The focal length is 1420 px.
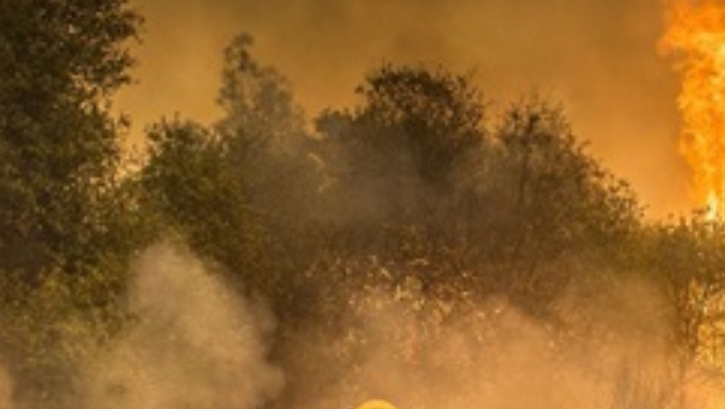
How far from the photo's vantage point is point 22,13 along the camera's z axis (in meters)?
18.4

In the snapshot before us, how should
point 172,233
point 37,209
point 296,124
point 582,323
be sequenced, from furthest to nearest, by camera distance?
1. point 296,124
2. point 582,323
3. point 172,233
4. point 37,209

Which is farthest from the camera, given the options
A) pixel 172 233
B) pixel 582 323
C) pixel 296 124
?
pixel 296 124

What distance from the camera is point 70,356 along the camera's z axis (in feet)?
63.7

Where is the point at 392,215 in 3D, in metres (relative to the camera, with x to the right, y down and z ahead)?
(0.64, 0.22, 30.12)

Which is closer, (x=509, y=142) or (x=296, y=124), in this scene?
(x=509, y=142)

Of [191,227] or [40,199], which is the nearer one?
[40,199]

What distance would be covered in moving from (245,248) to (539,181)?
7.22 metres

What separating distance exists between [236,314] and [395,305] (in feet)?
12.1

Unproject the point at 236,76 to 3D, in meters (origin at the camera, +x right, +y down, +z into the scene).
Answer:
(-3.88, -3.96, 45.51)

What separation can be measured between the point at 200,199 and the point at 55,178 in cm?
688

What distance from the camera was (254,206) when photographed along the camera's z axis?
28.2 meters

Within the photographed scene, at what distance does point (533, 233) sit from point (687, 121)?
7155 mm

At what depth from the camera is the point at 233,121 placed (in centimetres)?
3825

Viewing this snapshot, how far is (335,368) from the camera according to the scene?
86.1 ft

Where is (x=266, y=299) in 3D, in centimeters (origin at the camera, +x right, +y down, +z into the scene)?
(-172, 172, 2594)

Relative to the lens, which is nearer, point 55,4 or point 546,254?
point 55,4

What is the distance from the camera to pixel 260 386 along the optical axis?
24522 mm

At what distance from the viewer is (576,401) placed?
25.1 meters

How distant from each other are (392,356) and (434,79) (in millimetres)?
7774

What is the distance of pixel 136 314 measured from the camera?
21.4 m

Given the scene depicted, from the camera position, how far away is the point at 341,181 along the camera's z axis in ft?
101

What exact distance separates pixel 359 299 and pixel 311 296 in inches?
40.3
